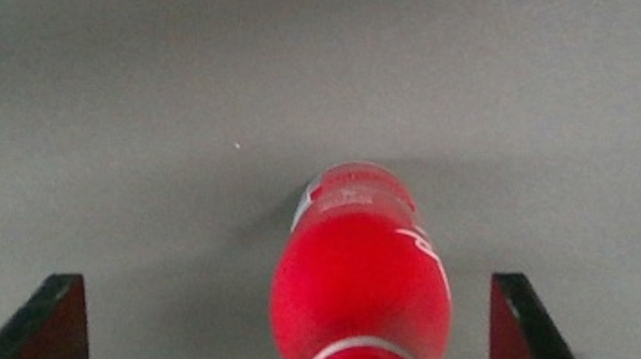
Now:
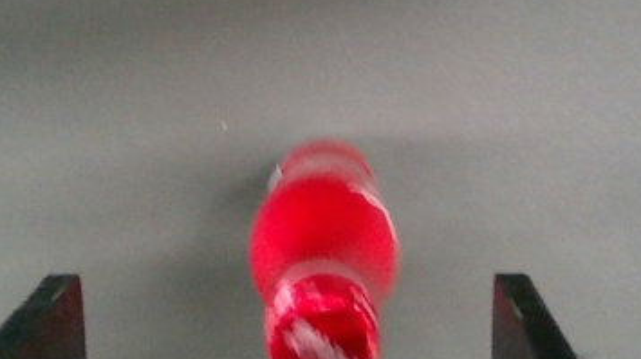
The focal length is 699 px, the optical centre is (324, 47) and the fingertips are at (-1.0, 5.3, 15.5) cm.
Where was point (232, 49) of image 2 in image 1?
[245, 57]
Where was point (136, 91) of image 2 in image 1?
[142, 103]
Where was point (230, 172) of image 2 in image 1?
[245, 190]
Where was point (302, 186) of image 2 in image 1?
[338, 220]
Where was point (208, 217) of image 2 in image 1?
[225, 238]
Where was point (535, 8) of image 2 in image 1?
[587, 1]
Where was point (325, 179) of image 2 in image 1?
[365, 213]
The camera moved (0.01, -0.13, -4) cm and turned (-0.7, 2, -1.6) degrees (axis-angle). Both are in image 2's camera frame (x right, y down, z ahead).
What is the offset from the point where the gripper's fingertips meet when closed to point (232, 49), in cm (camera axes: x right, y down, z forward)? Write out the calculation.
Same point in image 1: (245, 57)
Lens distortion: small, but the point shifts too little to triangulate reliably
Depth by eye: about 34.9 cm
Right of the camera = (x - centre x) * depth / focal length = (232 - 324) * 34.9 / 699 = -4.6 cm
Down from the camera = (y - centre y) * depth / focal length = (49 - 47) * 34.9 / 699 = 0.1 cm
Offset = (right, down, depth) - fingertips = (-4.6, 0.1, 34.9) - (-1.0, 5.3, 15.5) = (-3.6, -5.2, 19.4) cm
Would the fingertips close on that exact spot? no
